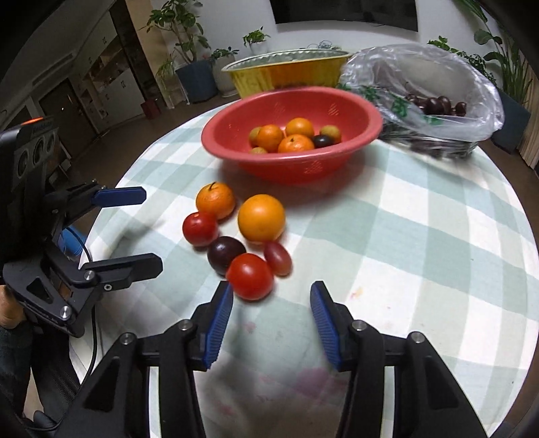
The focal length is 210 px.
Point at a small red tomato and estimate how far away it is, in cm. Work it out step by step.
Position in the image: (249, 276)
Opposite edges: (237, 256), (263, 297)
Apparent size = √((263 - 237)² + (297 - 256)²) = 49 px
Real size ≈ 3.2 cm
Distance from the camera = focal length × real size / apparent size = 210 × 3.2 / 49 = 13.7 cm
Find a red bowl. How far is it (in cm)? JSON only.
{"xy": [225, 135], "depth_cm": 22.4}
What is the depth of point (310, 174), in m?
0.179
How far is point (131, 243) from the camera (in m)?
0.205
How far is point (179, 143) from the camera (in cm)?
33.3
